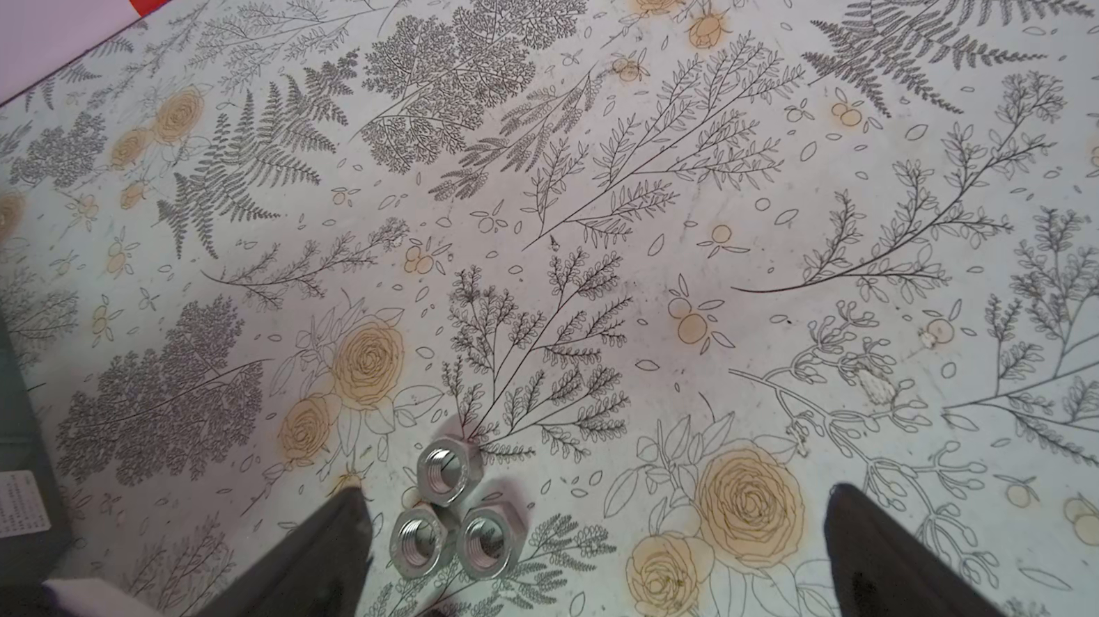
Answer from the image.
the silver nut at (492, 538) breadth (centimeters) = 3
